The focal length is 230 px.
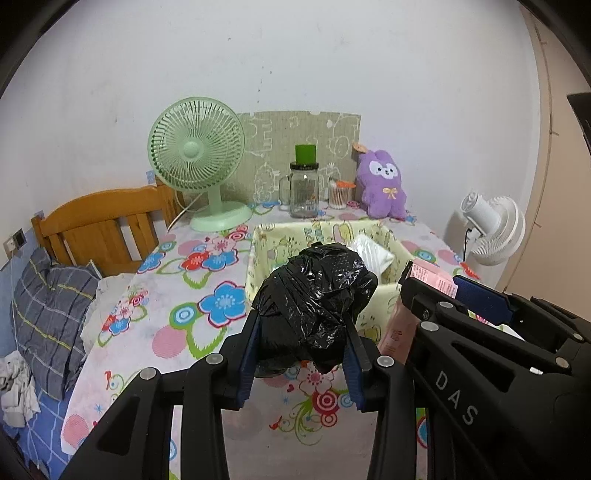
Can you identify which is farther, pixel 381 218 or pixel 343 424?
pixel 381 218

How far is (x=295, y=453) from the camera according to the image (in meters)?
0.15

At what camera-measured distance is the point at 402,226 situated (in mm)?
553

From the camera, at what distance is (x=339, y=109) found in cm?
55.6

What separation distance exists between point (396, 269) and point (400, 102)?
0.60 m

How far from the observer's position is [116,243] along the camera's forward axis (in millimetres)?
669

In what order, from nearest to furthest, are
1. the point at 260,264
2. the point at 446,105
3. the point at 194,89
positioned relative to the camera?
the point at 260,264 < the point at 194,89 < the point at 446,105

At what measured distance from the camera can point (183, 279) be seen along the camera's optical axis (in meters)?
0.37

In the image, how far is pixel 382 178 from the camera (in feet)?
1.87

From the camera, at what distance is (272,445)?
0.16m

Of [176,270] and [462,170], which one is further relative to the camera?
[462,170]

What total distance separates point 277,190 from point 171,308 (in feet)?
1.60

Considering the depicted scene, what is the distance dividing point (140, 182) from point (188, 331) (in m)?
0.60

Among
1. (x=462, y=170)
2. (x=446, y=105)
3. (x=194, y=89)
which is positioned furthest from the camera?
(x=462, y=170)

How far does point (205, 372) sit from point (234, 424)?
174mm

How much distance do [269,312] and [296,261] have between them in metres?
0.03

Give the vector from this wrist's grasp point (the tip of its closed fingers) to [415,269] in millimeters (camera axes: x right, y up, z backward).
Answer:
(78, 27, -7)

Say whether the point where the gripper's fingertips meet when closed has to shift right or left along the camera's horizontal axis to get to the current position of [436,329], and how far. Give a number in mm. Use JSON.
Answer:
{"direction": "right", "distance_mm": 48}

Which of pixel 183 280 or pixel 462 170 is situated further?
pixel 462 170

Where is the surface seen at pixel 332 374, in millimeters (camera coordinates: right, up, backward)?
(39, -131, -230)

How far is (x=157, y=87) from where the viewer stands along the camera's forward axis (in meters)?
0.44

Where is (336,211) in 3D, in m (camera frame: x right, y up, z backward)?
(0.109, 0.132, -0.630)

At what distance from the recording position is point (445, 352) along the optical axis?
0.05m

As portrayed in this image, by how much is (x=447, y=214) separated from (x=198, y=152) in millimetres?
899

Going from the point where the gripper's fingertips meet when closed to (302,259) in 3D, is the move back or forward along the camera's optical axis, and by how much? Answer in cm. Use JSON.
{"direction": "back", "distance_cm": 1.9}

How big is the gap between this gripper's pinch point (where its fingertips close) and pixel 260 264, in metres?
0.16

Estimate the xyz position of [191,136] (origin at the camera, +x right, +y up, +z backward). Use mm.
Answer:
(-209, 238, -366)
